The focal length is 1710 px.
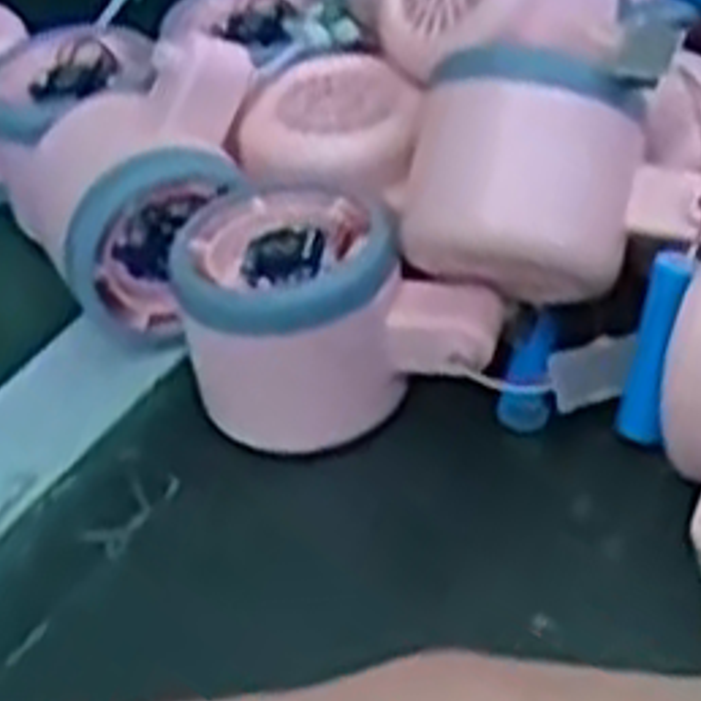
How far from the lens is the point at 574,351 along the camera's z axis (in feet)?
1.44

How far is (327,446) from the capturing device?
1.502 ft

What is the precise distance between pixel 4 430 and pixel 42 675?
9.0 cm

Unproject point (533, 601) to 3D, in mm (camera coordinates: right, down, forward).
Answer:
(44, 60, 408)

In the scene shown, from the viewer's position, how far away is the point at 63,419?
0.48 metres

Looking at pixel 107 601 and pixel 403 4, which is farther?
pixel 403 4

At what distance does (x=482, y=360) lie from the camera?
0.44 meters

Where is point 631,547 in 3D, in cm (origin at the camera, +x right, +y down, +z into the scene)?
(6.8, 4.7, 40.8)

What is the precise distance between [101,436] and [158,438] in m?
0.01

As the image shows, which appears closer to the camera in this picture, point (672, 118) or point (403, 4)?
point (672, 118)

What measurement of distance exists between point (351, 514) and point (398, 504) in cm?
1.2

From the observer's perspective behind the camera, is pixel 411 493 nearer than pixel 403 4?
Yes

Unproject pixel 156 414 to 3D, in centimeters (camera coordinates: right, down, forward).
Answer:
(-5.2, 1.7, 46.7)

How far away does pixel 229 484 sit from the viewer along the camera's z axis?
45.8 cm

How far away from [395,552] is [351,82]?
152mm

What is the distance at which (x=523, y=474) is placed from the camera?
1.455 ft

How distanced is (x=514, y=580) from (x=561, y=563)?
1.2cm

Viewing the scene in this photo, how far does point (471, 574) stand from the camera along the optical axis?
423mm

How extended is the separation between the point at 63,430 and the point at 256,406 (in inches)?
2.10

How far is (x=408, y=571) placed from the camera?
430 mm

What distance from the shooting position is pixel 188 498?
1.494 ft
